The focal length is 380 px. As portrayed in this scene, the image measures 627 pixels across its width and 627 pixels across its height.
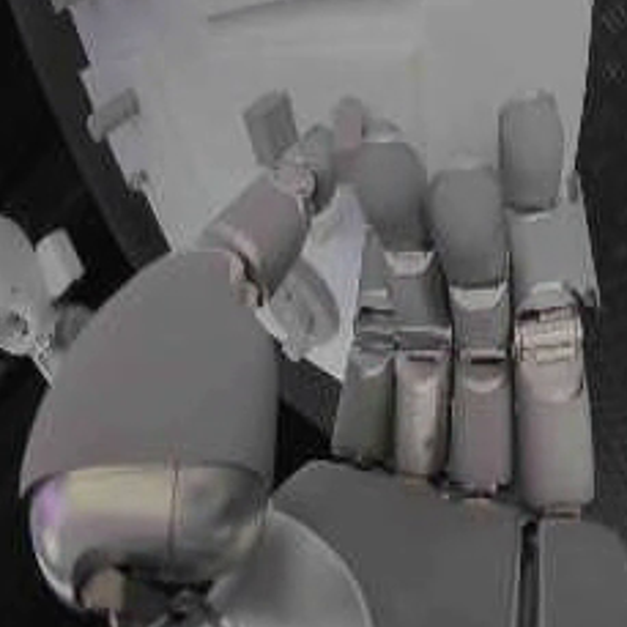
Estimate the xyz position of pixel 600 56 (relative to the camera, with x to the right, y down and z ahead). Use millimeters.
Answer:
(78, -53, 73)

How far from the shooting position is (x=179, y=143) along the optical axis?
238 mm

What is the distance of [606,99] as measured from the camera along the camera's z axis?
0.079m

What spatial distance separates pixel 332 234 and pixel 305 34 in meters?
0.081

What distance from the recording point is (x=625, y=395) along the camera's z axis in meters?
0.132

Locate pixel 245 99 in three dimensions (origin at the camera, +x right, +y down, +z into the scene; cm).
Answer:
(-3.3, -8.1, 16.5)

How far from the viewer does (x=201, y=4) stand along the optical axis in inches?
5.58

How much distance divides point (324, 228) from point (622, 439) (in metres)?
0.173

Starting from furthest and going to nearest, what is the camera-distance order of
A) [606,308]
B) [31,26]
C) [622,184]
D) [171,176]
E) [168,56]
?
[31,26]
[171,176]
[168,56]
[606,308]
[622,184]

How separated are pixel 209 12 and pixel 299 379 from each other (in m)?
0.296

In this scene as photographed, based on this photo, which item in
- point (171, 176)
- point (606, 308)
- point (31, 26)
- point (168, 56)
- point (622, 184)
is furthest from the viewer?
point (31, 26)

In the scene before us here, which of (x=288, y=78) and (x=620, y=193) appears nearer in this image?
(x=620, y=193)

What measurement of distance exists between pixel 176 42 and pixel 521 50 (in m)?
0.178

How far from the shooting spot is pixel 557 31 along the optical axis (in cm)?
7.5

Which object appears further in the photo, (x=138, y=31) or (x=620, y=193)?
(x=138, y=31)

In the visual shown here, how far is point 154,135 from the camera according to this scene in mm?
247

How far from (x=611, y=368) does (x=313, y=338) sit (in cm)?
18.2

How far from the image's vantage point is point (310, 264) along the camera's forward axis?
0.225 meters

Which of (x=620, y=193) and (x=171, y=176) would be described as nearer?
(x=620, y=193)

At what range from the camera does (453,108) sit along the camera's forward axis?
10.9 centimetres

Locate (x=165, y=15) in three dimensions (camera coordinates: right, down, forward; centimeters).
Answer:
(-8.4, -13.0, 17.2)

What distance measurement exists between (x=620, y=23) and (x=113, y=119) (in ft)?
0.878

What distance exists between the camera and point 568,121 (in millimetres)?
87
